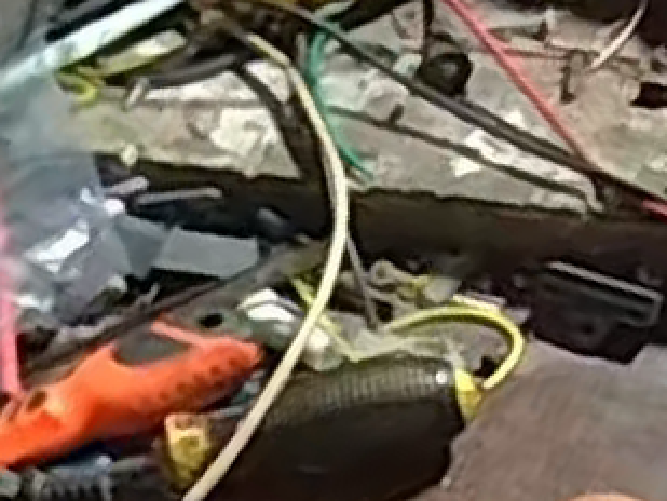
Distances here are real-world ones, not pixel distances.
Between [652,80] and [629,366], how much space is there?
10.4 cm

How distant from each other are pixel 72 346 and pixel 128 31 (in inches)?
4.89

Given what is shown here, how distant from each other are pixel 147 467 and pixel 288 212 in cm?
10.6

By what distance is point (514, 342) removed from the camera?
489mm

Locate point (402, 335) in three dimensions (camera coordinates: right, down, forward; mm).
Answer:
(22, 26, 495)

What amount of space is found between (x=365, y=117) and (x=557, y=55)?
0.229 feet

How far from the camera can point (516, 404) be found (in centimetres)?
46.7

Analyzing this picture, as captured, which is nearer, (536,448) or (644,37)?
(536,448)

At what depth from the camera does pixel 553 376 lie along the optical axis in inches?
18.71

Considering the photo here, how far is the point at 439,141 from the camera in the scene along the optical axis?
521 mm

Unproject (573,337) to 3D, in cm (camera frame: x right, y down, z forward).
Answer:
(7.3, 2.7, 48.3)

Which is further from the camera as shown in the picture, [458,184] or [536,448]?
[458,184]

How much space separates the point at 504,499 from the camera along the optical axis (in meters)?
0.440

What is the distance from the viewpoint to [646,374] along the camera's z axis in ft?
1.546

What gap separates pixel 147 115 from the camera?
1.809 ft

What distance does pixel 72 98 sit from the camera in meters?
0.558

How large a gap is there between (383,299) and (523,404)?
0.064 meters

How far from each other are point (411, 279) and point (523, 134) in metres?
0.060

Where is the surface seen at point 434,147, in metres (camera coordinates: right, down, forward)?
(0.033, -0.033, 0.517)

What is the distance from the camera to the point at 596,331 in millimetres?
478
